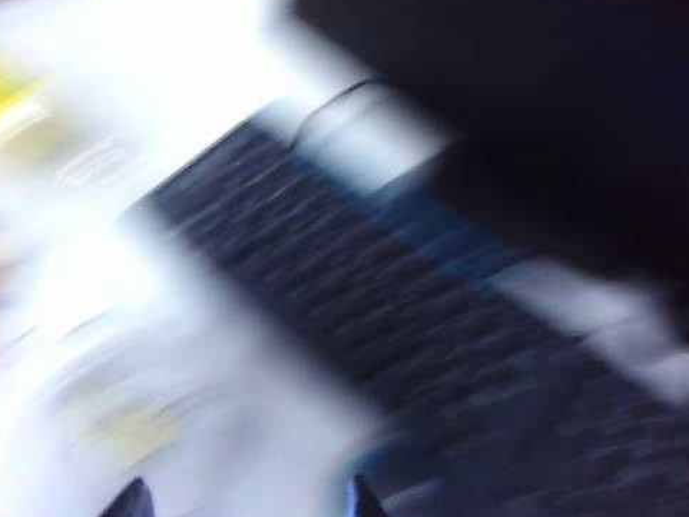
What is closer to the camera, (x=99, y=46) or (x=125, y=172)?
(x=125, y=172)

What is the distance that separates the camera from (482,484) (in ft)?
1.214

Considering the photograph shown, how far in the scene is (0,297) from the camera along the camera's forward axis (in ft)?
1.335

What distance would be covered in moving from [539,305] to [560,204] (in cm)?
8.5

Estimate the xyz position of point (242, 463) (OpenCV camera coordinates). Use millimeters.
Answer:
(-58, 116, 374)

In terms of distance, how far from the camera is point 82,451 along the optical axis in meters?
0.362

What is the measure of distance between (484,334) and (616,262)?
11.5 centimetres

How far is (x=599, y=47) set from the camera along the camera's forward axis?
0.321 meters

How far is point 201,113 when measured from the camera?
53.8 cm

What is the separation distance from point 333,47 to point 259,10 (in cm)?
19.9

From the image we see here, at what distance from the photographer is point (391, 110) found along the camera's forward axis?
583mm

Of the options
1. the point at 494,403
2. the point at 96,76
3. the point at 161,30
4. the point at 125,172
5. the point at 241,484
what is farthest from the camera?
the point at 161,30

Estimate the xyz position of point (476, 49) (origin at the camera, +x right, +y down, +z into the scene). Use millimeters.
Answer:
(74, -118, 366)

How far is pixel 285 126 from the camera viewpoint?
549 millimetres

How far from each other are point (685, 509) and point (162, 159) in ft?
1.356

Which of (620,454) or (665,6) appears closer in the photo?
(665,6)

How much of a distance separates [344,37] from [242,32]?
22.2 centimetres

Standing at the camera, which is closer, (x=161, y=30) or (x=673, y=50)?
(x=673, y=50)

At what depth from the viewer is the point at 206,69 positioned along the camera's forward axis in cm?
57.4

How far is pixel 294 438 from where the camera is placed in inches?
15.25

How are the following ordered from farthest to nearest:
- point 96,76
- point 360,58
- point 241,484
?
point 96,76, point 360,58, point 241,484

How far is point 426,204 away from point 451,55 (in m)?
0.128

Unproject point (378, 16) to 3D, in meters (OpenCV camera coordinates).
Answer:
(0.021, -0.150, 0.399)
